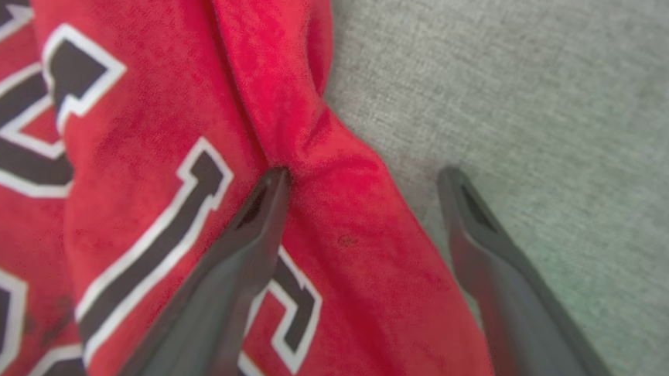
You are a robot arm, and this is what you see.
How far is point x=288, y=81 from where the picture was taken? A rough figure will do. 88 millimetres
depth from camera for point x=288, y=169
A rough figure will do. 100 millimetres
How far does point x=577, y=141 lie from the point of view of this shot? A rough figure will do. 86 millimetres
What's the distance to point x=663, y=63 from the camera position? A rough figure will do. 80 millimetres
What's the camera depth reading for point x=421, y=246? A rough figure will do. 94 millimetres
What distance separates point x=387, y=22 from the camera? A rough figure will do. 90 millimetres
At what distance from the camera does point x=668, y=57 appear? A rough figure will do. 79 millimetres
